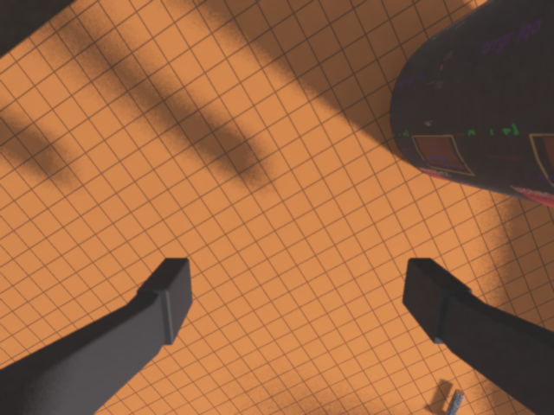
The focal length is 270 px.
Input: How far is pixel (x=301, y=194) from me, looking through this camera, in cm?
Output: Pixel (x=301, y=194) sits about 13.4 cm away.
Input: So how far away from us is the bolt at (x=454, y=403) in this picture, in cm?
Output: Roughly 16.1 cm from the viewpoint.
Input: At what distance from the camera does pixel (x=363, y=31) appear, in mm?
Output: It's roughly 117 mm from the lens.
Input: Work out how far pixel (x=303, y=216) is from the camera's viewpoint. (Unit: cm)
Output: Around 13.7 cm.
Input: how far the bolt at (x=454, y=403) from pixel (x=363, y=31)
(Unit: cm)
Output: About 20.9 cm apart.
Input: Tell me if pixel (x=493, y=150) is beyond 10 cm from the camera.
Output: No.
